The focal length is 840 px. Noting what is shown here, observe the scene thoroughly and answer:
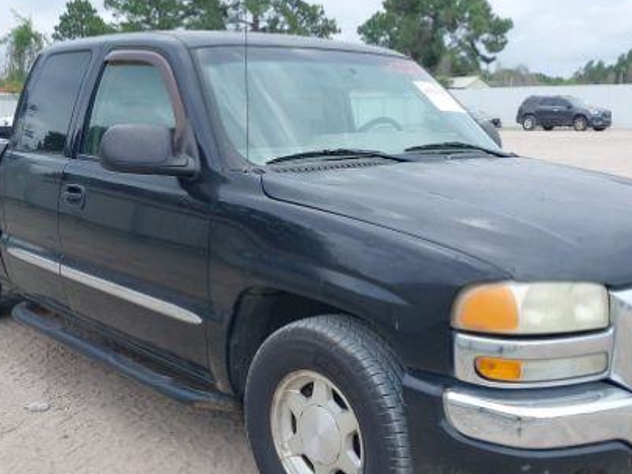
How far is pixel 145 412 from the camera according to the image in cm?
427

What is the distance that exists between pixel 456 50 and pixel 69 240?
234 ft

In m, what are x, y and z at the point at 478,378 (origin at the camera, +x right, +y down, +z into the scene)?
(0.48, 0.42, 2.48)

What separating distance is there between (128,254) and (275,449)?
1.19 meters

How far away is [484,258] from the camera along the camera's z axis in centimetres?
252

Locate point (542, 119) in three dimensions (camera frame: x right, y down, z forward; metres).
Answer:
(10.40, -5.40, 39.05)

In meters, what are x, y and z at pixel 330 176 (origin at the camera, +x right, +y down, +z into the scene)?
(0.05, -0.23, 3.29)

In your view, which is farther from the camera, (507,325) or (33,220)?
(33,220)

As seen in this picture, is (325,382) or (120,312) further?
(120,312)

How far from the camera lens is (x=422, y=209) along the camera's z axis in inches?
113

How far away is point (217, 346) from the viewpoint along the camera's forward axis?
133 inches

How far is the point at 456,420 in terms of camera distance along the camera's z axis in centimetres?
247

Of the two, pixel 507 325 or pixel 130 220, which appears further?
pixel 130 220

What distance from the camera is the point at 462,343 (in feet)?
8.11

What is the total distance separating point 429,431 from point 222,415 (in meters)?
1.95

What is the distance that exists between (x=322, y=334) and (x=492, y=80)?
71795 millimetres

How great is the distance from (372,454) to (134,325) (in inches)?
62.2

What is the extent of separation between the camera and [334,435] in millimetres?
2894

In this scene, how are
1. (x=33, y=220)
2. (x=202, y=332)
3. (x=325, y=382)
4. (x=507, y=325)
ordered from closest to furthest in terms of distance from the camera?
(x=507, y=325), (x=325, y=382), (x=202, y=332), (x=33, y=220)

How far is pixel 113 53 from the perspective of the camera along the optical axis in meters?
4.16

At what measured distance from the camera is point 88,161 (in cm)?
414

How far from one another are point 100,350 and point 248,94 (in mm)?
1486

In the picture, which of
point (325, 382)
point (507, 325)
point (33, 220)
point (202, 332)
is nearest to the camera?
point (507, 325)
